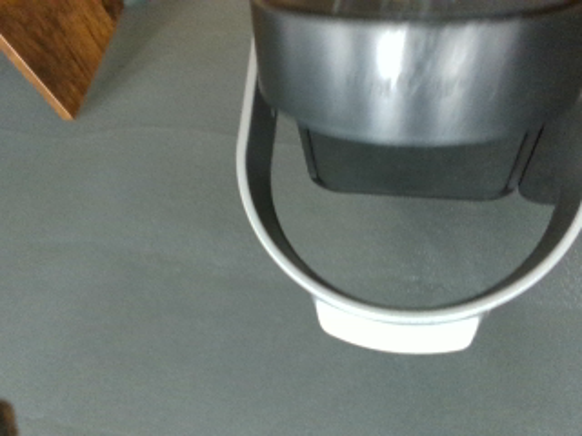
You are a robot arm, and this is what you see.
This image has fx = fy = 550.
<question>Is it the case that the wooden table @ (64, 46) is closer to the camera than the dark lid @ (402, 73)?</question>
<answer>No.</answer>
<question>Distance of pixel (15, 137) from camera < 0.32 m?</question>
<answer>No.</answer>
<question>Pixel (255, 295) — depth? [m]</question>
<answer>Roughly 0.433 m.</answer>
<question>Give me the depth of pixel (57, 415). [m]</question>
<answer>Roughly 0.402 m.</answer>
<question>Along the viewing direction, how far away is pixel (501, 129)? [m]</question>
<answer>Roughly 0.149 m.</answer>
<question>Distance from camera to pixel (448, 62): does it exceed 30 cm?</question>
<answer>No.</answer>
